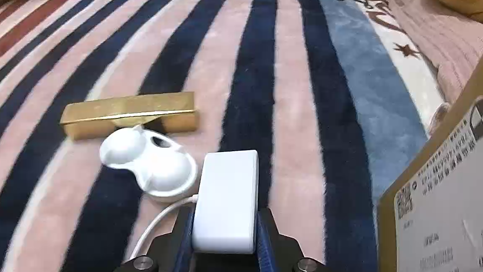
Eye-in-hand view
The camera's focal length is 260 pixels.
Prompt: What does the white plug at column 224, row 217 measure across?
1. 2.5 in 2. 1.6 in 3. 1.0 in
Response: 3

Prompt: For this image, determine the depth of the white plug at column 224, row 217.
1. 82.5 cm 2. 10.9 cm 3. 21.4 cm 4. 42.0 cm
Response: 2

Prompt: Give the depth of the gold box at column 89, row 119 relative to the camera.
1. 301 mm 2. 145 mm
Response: 2

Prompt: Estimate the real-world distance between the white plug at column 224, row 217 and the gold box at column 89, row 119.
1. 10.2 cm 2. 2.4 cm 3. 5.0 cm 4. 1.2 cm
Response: 1

